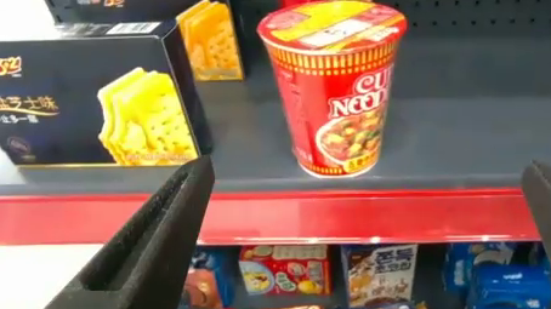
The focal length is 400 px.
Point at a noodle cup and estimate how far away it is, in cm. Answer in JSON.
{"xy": [335, 86], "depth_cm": 22.5}
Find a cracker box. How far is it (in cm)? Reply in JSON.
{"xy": [81, 92], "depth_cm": 25.8}
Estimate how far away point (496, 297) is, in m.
0.520
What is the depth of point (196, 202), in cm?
11.2
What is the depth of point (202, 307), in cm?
63.8
